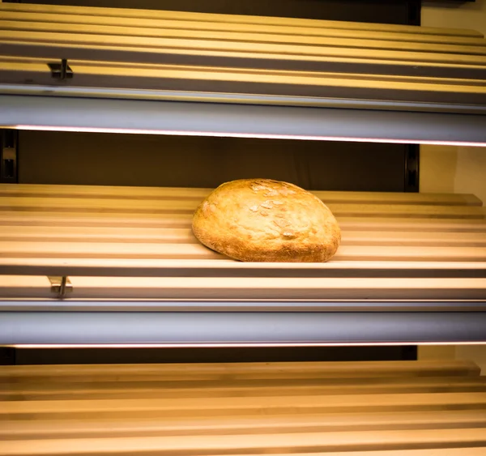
<question>distance camera the round bread
I need it in feet. Reply in plain English.</question>
<answer>Maybe 4.5 feet.</answer>
<question>please estimate depth for point (61, 87)
I need it in feet. Reply in plain English.</question>
<answer>I'd estimate 3.9 feet.</answer>
<question>Report the point-to-point distance between point (389, 151) and the round bread at (266, 223). I need it in feet. Reply in plain English.</question>
<answer>Roughly 1.8 feet.</answer>
